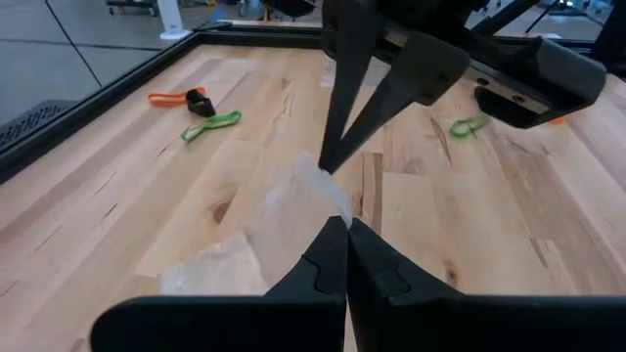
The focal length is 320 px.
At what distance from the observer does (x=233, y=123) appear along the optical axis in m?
0.389

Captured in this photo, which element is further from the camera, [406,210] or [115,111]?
[115,111]

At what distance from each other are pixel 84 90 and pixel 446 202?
2675mm

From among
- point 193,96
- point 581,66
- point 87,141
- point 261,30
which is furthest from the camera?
point 261,30

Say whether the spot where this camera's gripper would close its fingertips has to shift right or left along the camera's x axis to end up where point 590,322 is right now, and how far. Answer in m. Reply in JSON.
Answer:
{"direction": "right", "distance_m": 0.020}

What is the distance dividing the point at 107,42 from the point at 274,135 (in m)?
3.545

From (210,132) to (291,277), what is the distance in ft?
1.119

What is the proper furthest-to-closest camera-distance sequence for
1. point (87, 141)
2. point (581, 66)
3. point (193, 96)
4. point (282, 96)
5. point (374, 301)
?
point (282, 96), point (193, 96), point (87, 141), point (581, 66), point (374, 301)

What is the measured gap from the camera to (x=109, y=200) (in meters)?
0.284

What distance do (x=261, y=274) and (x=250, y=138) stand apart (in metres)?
0.189

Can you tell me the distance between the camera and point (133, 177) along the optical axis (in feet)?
1.018

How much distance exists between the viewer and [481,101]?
0.189 meters

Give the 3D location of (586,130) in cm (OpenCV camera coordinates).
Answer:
(32.5, -5.9, 37.7)

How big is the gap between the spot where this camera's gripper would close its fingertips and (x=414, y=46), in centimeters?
9.3

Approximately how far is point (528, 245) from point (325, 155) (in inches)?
7.63

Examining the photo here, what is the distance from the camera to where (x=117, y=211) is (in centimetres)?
27.4

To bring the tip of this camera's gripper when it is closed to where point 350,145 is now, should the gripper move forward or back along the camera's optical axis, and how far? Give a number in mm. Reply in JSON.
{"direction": "forward", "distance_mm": 48}

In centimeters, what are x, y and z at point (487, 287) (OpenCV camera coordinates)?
(11.9, 7.5, 21.7)

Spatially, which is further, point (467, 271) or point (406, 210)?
point (406, 210)

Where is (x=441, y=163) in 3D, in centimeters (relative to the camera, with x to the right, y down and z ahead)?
(13.0, -1.6, 32.6)

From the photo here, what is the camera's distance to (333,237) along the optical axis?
8.7cm

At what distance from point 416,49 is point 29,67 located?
3445mm

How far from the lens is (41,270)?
0.747 feet

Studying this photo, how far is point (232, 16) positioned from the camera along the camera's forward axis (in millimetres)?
3365

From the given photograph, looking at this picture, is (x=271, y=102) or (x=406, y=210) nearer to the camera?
(x=406, y=210)

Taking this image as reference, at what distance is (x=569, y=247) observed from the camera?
0.243 meters

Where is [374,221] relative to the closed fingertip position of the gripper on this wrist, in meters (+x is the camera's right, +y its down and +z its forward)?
(0.039, 0.016, 0.155)
